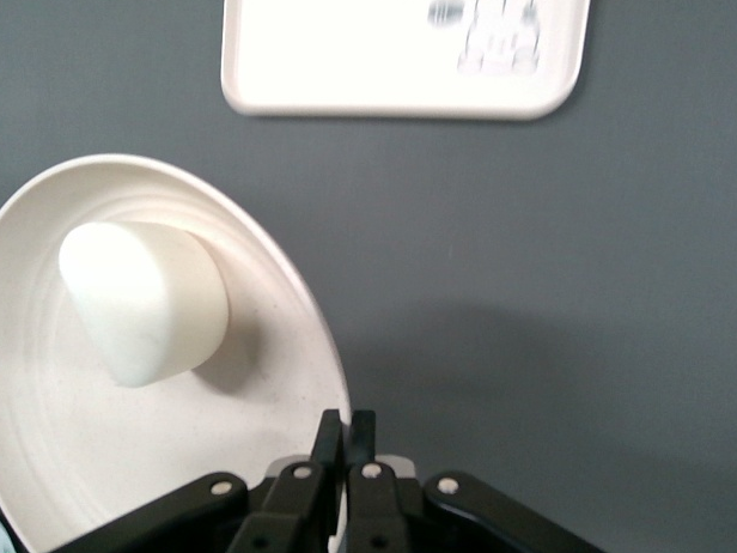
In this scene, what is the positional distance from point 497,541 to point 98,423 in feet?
0.607

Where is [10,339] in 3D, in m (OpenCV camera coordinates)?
(-0.157, 0.028, 0.201)

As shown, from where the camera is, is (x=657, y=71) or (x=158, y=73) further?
(x=158, y=73)

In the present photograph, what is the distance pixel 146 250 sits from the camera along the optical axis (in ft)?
0.494

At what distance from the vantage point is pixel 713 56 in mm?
302

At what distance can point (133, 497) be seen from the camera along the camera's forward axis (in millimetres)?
202

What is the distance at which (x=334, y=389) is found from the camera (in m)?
0.162

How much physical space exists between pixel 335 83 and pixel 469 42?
0.113 m

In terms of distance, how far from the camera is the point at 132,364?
0.153 m

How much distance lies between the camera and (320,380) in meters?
0.167

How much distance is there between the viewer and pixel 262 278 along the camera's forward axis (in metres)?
0.169

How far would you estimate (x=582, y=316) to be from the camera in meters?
0.343

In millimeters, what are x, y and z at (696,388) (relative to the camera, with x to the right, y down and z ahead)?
(231, 79, 321)

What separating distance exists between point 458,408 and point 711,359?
18.3 cm

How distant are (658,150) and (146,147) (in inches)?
17.89

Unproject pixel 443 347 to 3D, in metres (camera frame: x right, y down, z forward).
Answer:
(0.062, 0.059, 0.381)

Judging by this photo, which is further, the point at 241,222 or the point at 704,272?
the point at 704,272

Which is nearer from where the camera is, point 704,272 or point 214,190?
point 214,190

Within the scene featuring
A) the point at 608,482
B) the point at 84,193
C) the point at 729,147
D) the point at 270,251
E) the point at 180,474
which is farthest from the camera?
the point at 608,482

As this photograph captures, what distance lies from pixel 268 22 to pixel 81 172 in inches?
11.99

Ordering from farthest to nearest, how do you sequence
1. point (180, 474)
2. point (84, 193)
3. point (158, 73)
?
point (158, 73), point (180, 474), point (84, 193)

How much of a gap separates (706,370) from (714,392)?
0.052 ft

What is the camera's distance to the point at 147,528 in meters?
0.097
